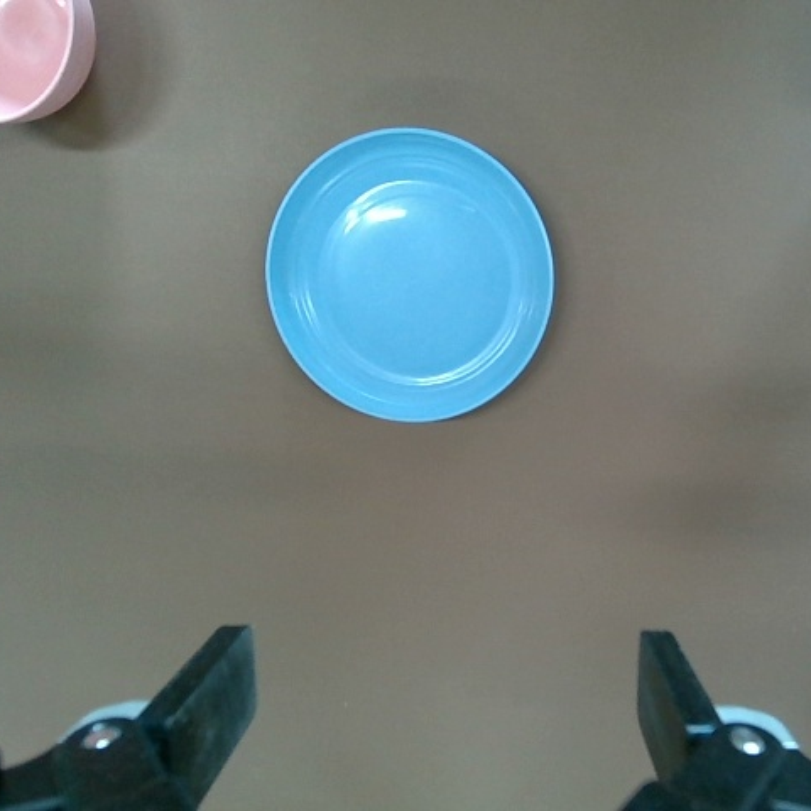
Relative to my fingers, the blue plate located at (411, 252) is on my left.
In the wrist camera image, the vertical offset of the blue plate located at (411, 252) from the gripper's pointing line is 0.134 m up.
Depth-wise, along the approach, the blue plate located at (411, 252) lies in front of the fingers by 0.316 m.
